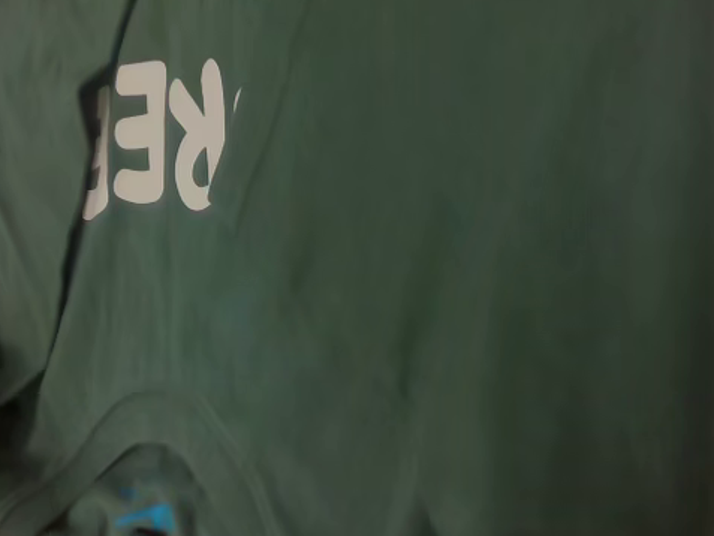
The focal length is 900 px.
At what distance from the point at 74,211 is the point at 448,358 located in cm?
22.4

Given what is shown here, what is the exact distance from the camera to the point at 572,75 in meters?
0.201

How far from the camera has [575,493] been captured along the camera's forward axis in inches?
7.89

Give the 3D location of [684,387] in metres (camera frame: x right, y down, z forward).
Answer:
(0.066, 0.024, 0.184)

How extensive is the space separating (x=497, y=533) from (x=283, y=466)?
90mm

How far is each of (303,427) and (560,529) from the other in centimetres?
9.6

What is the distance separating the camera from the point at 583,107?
0.199 metres

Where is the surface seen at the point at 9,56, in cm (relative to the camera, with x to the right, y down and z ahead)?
(-16.5, -10.1, 43.3)

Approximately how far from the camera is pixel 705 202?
181 millimetres

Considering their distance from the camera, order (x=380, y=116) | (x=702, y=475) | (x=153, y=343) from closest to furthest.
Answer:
(x=702, y=475) → (x=380, y=116) → (x=153, y=343)

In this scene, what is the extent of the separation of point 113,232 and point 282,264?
0.379 ft

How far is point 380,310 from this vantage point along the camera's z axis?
250mm

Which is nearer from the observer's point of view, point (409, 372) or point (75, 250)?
point (409, 372)

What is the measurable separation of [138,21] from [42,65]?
3.20 inches

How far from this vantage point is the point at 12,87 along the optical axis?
43.3 centimetres

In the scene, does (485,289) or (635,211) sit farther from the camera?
(485,289)

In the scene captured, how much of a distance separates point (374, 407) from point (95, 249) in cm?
18.1

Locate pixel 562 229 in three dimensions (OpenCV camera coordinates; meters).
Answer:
(0.046, -0.008, 0.203)

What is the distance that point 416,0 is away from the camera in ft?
0.775

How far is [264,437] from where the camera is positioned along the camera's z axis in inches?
11.46

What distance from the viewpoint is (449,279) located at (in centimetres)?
23.0

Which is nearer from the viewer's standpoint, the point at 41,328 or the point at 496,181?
the point at 496,181

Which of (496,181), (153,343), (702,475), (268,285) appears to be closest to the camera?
(702,475)
